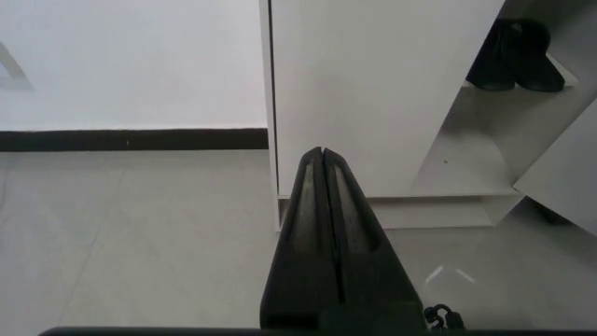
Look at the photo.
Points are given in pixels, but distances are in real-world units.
A straight line from the spot at pixel column 472, row 299 to the spot at pixel column 492, row 260 would be 101 mm long.
The spot at pixel column 178, row 197 is at a depth of 661 mm.
The camera's distance to the floor located at column 131, row 244 comes out to 599 mm.
The image puts the spot at pixel column 472, row 299 at a depth of 573 mm.
The estimated depth of the spot at pixel column 492, row 260 from the camera is 619 mm.
Of the spot at pixel column 506, row 125 and the spot at pixel column 339, row 21, the one nearer the lens is the spot at pixel column 339, row 21.
The range from the camera to the spot at pixel column 144, row 146 is 707 mm.
The camera depth at the spot at pixel column 545, row 247 is 642 mm.
